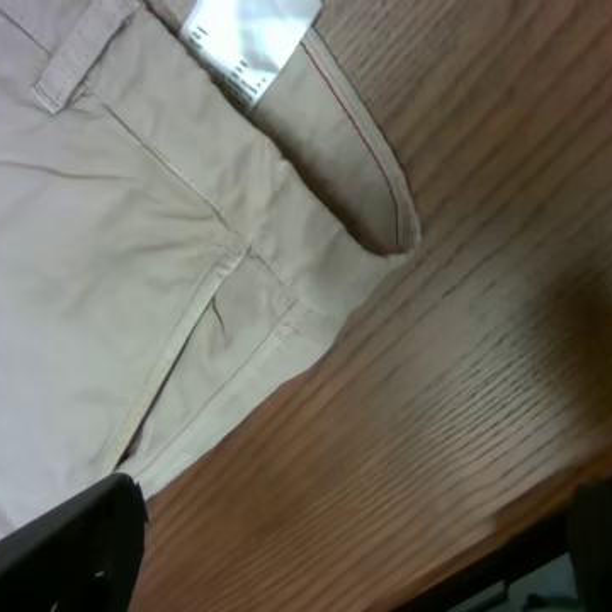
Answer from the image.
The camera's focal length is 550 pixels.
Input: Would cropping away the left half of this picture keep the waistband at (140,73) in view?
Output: No.
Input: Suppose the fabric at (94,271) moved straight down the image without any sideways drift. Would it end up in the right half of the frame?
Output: No.
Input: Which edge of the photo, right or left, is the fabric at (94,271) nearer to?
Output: Left.
